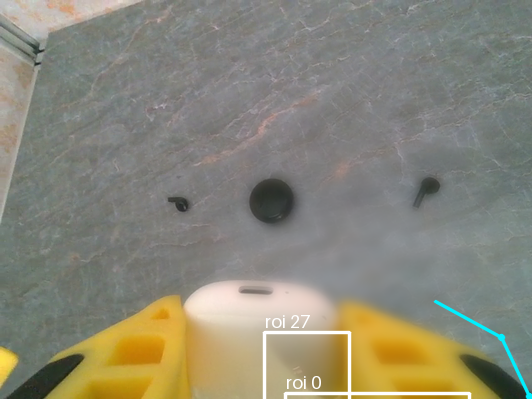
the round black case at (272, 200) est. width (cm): 4.8
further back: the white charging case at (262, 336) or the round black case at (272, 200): round black case
